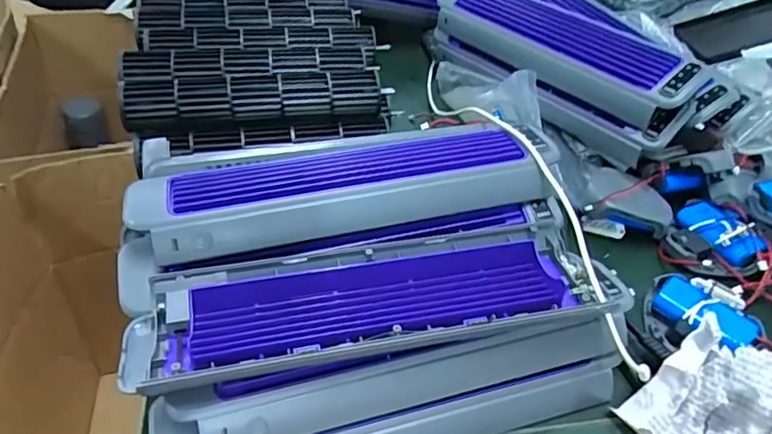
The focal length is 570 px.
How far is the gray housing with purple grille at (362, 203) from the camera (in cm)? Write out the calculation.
Opposite edges: (125, 225), (525, 153)
Real size ~ 28.3 cm
Size in the image = sqrt((525 - 125)**2 + (225 - 153)**2) = 406 px
Depth = focal length * real size / size in the image = 570 * 28.3 / 406 = 39.7 cm
